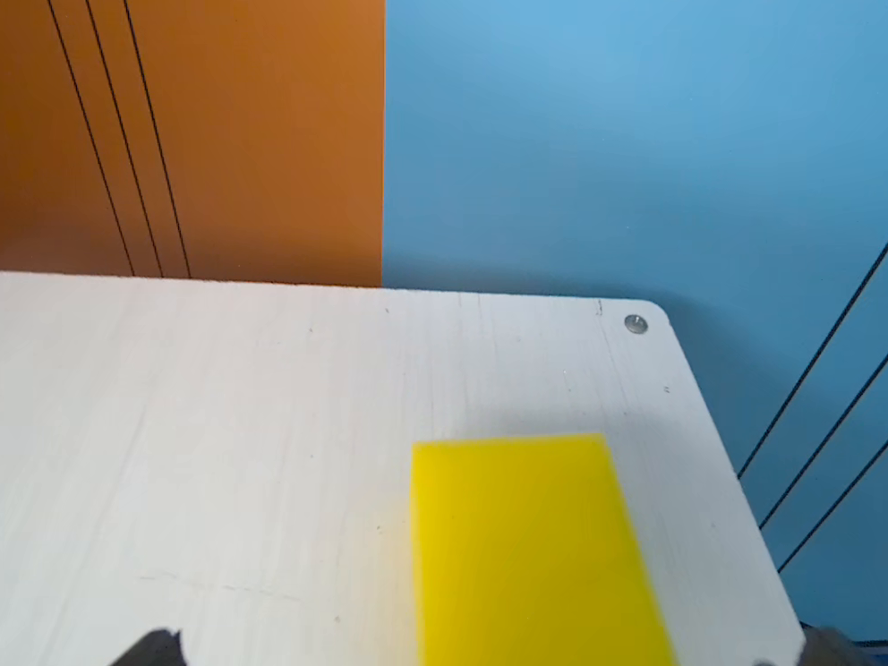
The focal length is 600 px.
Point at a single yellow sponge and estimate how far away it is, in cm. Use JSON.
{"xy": [535, 597], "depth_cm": 17.1}
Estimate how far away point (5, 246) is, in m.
0.657
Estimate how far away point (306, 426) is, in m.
0.238
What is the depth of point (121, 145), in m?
0.505
